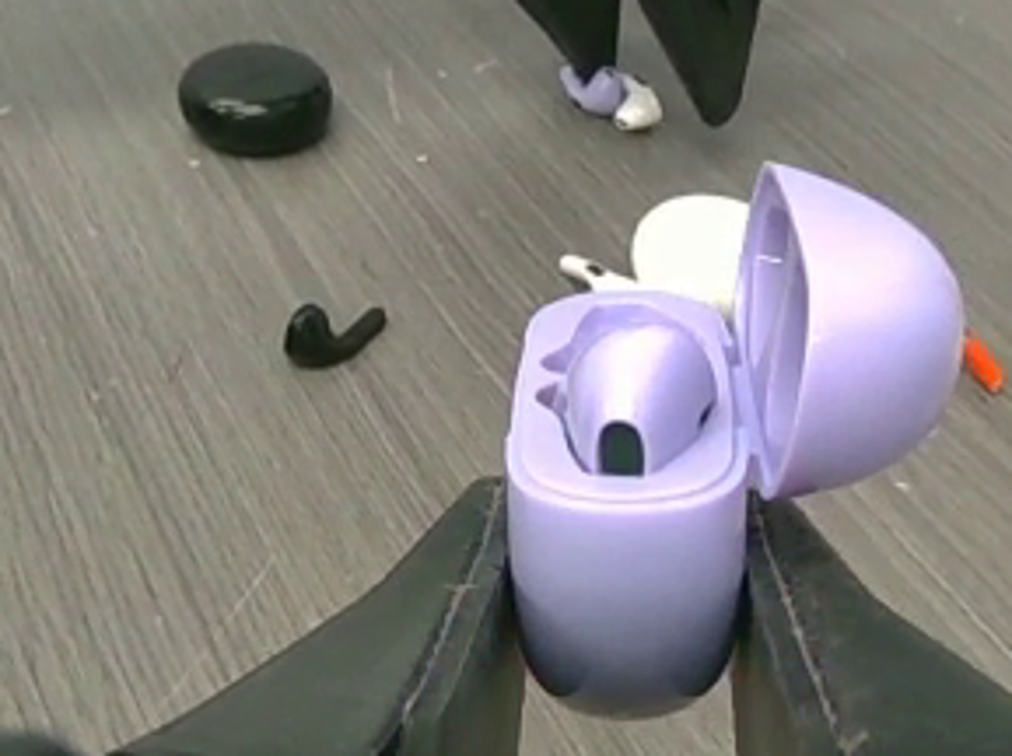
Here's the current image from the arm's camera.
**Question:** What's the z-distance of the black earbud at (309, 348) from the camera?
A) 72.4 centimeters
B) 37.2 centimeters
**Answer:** B) 37.2 centimeters

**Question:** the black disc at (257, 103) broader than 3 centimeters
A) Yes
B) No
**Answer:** A) Yes

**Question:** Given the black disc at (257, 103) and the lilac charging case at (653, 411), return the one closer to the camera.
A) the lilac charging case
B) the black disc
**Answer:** A) the lilac charging case

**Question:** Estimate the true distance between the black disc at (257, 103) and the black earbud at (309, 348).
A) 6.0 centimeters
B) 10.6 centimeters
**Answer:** B) 10.6 centimeters

